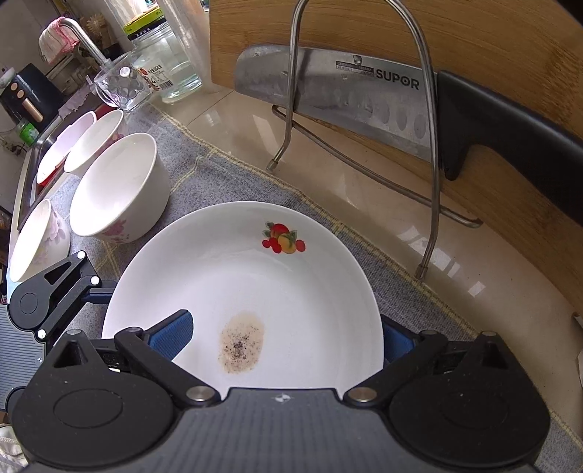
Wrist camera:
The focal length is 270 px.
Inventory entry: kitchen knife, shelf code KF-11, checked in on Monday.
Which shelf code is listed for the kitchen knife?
The shelf code listed is KF-11.
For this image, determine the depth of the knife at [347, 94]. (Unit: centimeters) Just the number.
13
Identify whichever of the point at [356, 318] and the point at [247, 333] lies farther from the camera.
point at [247, 333]
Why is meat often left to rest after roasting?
Resting helps the meat keep its juices when it is cut.
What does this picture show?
A white plate with a small fruit design lies on a grey cloth in a kitchen, near a rack, a large knife, cups and glassware, with a black gripper in the foreground.
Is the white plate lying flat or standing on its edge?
It is lying flat.
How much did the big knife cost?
The photo can't tell.
